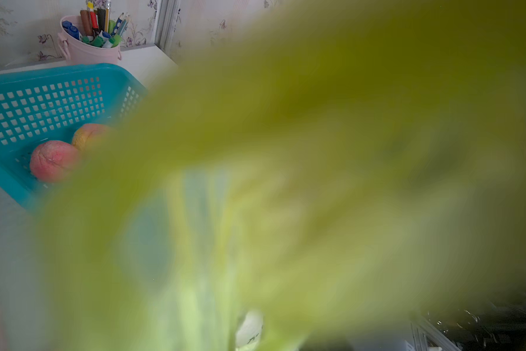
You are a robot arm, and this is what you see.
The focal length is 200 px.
Input: Give the lateral move that would center the gripper on the pink peach near column 53, row 160.
Output: left 312mm
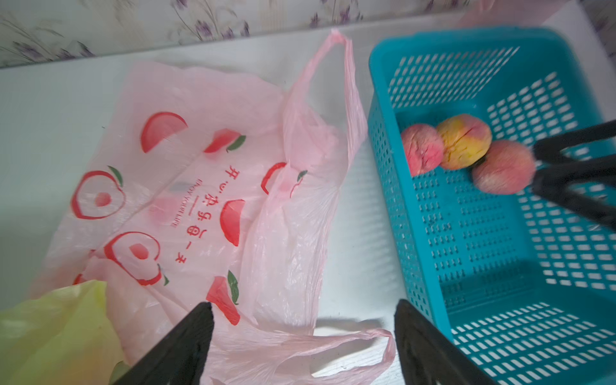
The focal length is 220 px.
Input: Give the lateral move that would center the gripper on the flat pink plastic bag near column 200, row 200.
Output: left 134mm
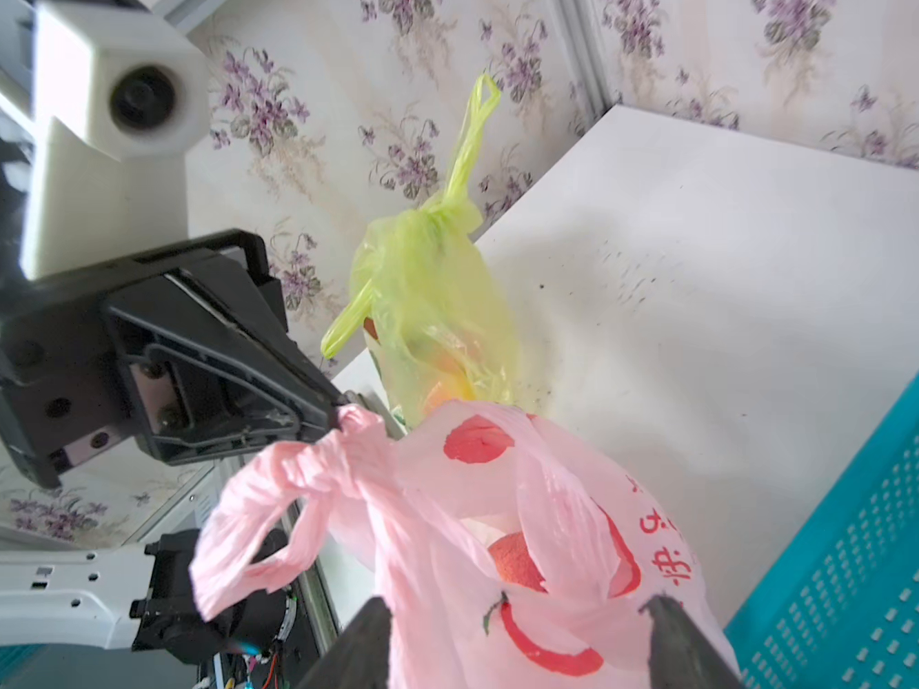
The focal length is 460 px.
Input: Give the lateral move that would center the gripper on the green bag near column 427, row 291.
Output: left 81mm
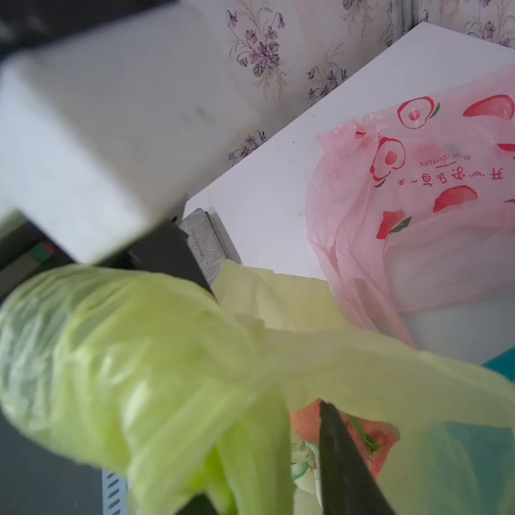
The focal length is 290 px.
Input: Give the lateral move that would center the gripper on the pink plastic bag near column 489, row 178.
Output: right 273mm
